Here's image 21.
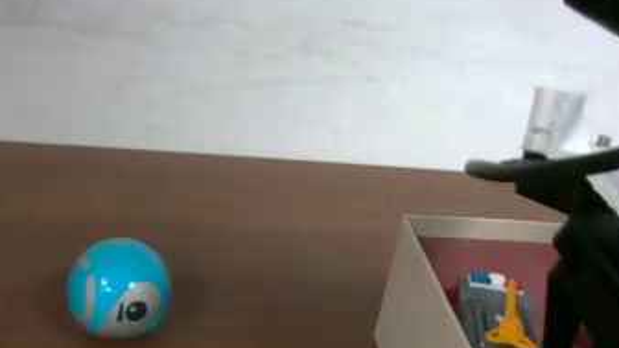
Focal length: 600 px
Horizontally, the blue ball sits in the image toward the left.
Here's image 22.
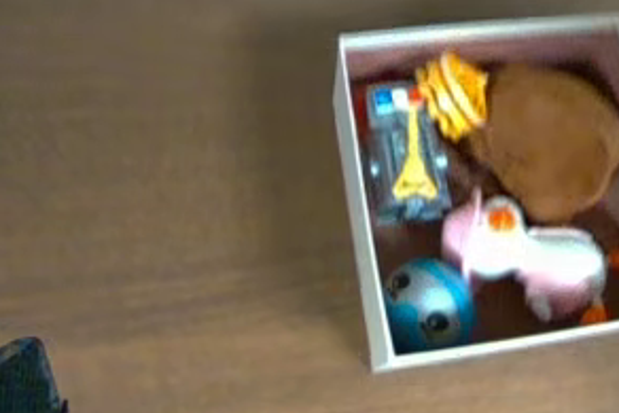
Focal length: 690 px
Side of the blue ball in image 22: right.
